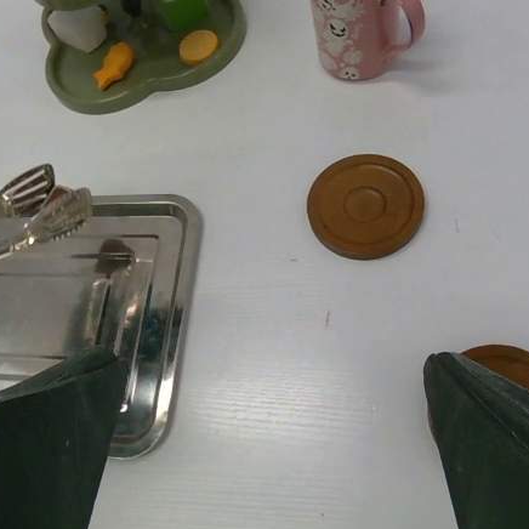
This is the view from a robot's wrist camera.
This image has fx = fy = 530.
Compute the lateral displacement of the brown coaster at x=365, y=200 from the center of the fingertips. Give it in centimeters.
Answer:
right 8.1
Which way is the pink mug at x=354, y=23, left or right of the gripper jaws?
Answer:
right
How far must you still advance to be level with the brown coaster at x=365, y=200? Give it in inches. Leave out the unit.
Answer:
11.8
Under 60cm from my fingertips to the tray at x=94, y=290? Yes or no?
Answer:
yes
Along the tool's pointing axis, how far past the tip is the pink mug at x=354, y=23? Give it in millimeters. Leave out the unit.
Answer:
421
